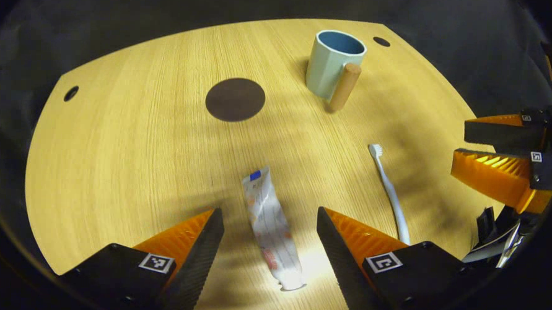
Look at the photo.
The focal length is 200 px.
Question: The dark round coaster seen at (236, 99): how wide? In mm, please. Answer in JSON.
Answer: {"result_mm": 89}

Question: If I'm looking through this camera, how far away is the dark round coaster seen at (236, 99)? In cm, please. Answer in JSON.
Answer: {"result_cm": 28.2}

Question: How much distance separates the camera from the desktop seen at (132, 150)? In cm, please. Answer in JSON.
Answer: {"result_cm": 22.8}

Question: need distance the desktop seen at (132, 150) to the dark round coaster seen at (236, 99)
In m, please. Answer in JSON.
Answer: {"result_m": 0.174}

